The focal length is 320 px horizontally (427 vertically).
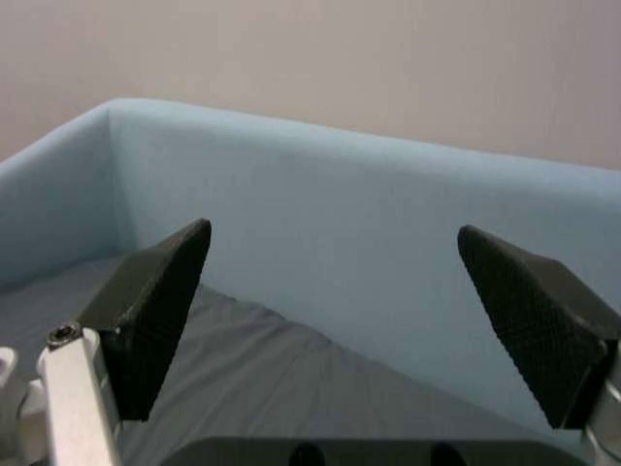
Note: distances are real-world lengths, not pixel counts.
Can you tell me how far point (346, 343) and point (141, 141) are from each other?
73.9 centimetres

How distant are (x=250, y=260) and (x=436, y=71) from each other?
0.566m

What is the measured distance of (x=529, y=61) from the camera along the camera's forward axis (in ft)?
2.035

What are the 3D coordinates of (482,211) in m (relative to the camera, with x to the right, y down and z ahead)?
(0.336, -0.036, 0.590)

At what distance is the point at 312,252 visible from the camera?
29.98 inches

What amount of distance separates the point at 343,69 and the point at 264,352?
0.544 metres

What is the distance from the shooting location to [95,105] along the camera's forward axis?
1142 millimetres

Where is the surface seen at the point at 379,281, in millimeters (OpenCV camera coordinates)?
(166, 75, 700)

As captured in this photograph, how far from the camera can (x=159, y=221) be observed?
97.3 centimetres

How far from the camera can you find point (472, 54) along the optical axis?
2.157 feet

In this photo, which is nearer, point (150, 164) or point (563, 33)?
point (563, 33)

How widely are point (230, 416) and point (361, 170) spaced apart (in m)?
0.456

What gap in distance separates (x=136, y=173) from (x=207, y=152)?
0.295 meters

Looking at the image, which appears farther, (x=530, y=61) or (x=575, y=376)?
(x=530, y=61)

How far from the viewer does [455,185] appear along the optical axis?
606 mm

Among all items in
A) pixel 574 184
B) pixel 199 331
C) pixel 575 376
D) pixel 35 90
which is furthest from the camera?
pixel 35 90

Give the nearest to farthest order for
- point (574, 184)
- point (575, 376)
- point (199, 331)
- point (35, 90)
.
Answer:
point (575, 376), point (574, 184), point (199, 331), point (35, 90)

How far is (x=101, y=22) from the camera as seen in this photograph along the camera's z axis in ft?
3.421

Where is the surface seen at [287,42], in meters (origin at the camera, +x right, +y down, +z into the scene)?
(-0.046, -0.375, 0.807)

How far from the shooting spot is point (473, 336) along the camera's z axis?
63.3cm

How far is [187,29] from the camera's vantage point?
0.916 meters

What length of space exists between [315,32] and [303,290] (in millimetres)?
483

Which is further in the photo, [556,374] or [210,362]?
[210,362]
